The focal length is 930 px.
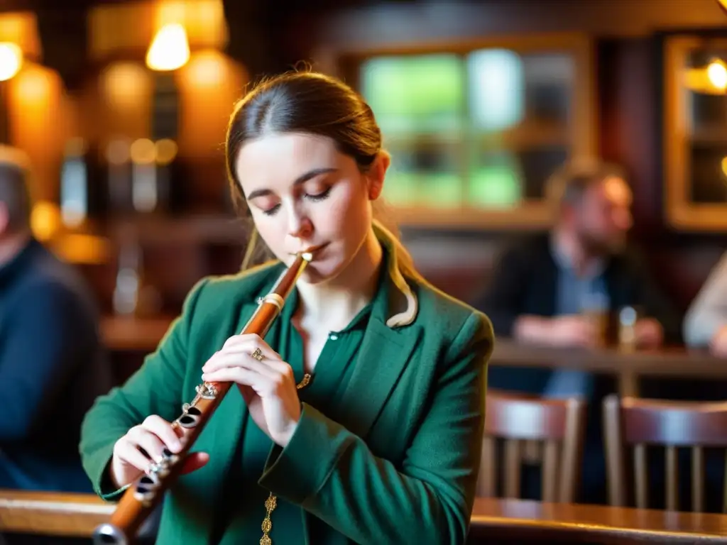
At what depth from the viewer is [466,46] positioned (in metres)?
5.50

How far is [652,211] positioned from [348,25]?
6.91 ft

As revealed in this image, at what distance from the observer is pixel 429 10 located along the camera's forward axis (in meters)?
5.49

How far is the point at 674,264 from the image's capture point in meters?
5.30

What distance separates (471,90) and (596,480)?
331 centimetres

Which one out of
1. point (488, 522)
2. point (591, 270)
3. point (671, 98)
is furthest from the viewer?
point (671, 98)

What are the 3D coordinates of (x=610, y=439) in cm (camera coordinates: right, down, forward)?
(54, 36, 202)

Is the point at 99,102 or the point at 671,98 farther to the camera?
the point at 99,102

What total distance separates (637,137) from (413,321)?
4.28 metres

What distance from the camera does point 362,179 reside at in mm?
1334

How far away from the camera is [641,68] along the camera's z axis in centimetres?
526

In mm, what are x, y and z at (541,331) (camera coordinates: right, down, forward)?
(720, 240, 3779)

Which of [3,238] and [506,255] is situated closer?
[3,238]

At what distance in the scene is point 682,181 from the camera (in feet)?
17.0

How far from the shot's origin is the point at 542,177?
5.73m

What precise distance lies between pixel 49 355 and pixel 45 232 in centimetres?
384

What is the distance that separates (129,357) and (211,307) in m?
3.53

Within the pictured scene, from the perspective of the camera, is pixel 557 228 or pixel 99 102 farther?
pixel 99 102

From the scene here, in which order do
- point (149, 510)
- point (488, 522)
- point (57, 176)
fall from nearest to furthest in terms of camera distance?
point (149, 510) < point (488, 522) < point (57, 176)

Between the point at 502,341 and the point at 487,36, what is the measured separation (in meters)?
2.37

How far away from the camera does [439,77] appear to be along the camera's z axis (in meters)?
5.92

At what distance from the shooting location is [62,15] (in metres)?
5.59

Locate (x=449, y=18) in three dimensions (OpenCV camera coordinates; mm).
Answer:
(500, -1487, 5457)
